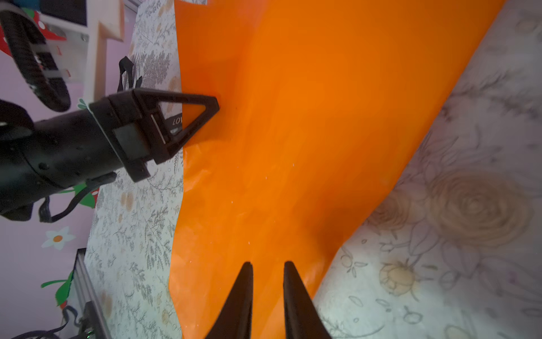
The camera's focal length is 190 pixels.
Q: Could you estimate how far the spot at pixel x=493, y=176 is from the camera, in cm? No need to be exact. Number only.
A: 10
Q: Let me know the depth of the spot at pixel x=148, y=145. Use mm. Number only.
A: 164
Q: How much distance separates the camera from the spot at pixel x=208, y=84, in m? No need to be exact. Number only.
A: 0.22
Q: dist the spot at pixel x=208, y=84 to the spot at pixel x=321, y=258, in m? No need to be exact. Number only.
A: 0.20
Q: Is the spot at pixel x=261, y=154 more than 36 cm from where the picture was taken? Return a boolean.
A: false
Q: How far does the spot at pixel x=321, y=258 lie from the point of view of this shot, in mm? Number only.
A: 143
